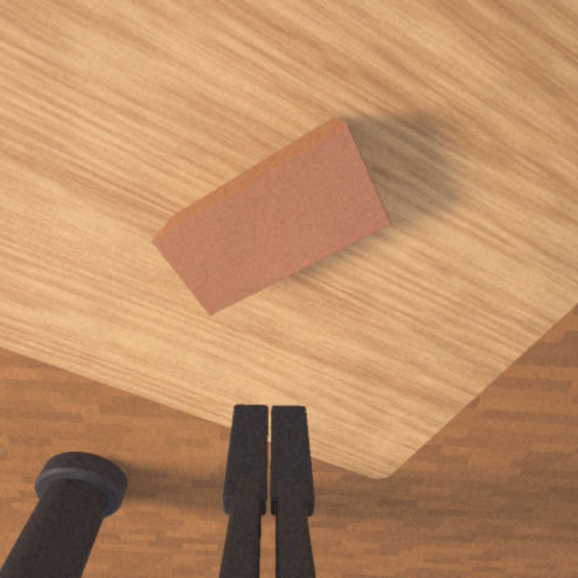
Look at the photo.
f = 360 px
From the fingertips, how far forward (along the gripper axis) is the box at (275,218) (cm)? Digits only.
11.7

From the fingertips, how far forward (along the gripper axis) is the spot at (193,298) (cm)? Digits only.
16.5

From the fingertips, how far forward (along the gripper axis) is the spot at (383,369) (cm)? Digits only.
16.5

